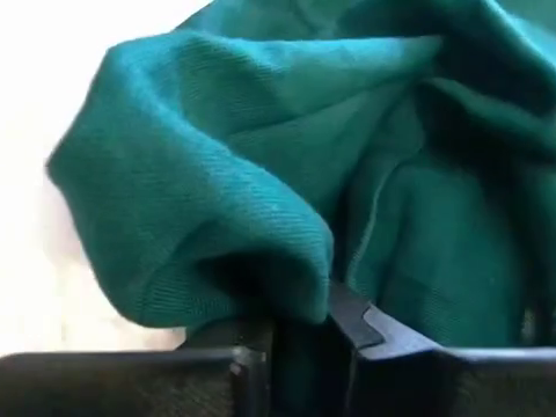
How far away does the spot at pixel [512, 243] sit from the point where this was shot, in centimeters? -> 13 cm
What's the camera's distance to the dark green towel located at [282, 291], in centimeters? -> 7 cm
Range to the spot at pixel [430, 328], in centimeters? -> 11 cm
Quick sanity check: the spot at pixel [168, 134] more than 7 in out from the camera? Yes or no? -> no
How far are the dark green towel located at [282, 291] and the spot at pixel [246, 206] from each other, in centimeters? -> 2 cm
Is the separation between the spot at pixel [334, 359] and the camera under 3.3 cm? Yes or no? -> no
